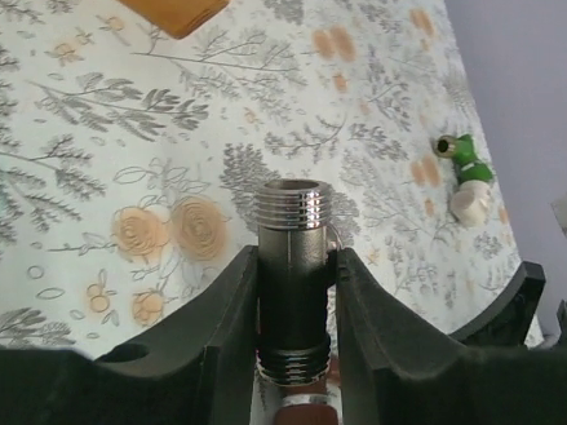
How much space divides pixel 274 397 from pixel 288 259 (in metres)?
0.196

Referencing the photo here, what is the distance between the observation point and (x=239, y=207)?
32.4 cm

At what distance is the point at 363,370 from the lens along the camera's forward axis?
7.5 centimetres

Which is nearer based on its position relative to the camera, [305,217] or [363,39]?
[305,217]

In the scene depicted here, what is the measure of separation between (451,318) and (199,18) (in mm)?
378

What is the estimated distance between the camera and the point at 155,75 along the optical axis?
301 millimetres

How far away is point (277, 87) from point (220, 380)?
33.4 centimetres

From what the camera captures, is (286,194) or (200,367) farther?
(286,194)

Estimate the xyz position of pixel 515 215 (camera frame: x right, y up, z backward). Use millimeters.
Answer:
(374, -4, -787)

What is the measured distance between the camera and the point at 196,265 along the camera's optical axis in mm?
286

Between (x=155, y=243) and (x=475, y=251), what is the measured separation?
0.458 m

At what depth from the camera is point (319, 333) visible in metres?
0.129

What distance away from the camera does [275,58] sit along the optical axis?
400 mm

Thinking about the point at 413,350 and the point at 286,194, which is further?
the point at 286,194

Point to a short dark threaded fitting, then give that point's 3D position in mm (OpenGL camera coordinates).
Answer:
(291,308), at (2, -24, -125)

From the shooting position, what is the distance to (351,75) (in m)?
0.489

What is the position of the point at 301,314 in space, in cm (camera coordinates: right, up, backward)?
(0.5, -2.5, -12.6)

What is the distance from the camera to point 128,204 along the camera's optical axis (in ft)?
0.865
